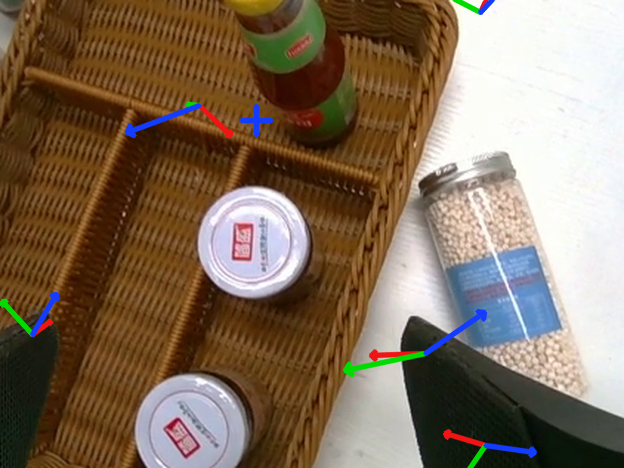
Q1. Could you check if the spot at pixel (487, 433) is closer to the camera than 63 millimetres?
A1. No

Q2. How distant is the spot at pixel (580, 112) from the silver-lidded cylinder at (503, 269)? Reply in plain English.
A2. The distance separating the silver-lidded cylinder at (503, 269) and the spot at pixel (580, 112) is roughly 141 millimetres.

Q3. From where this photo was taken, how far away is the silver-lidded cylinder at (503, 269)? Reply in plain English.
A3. From the viewpoint of this photo, the silver-lidded cylinder at (503, 269) is 342 millimetres away.

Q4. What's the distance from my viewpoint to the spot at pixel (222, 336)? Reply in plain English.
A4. The depth of the spot at pixel (222, 336) is 407 millimetres.

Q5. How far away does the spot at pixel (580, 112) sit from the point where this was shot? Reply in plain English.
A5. In camera coordinates, the spot at pixel (580, 112) has a depth of 410 millimetres.

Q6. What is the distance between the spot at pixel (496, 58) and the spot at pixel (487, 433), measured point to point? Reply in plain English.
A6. Measured in 3D, the distance from the spot at pixel (496, 58) to the spot at pixel (487, 433) is 372 millimetres.

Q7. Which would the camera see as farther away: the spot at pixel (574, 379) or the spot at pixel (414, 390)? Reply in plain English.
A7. Between the spot at pixel (574, 379) and the spot at pixel (414, 390), the more distant from the lens is the spot at pixel (574, 379).

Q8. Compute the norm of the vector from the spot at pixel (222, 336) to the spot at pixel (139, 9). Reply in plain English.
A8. Measured in 3D, the distance from the spot at pixel (222, 336) to the spot at pixel (139, 9) is 260 millimetres.

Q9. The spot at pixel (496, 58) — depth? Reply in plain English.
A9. The camera's distance to the spot at pixel (496, 58) comes out to 421 millimetres.

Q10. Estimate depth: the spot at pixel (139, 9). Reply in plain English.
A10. The scene depth at the spot at pixel (139, 9) is 446 millimetres.

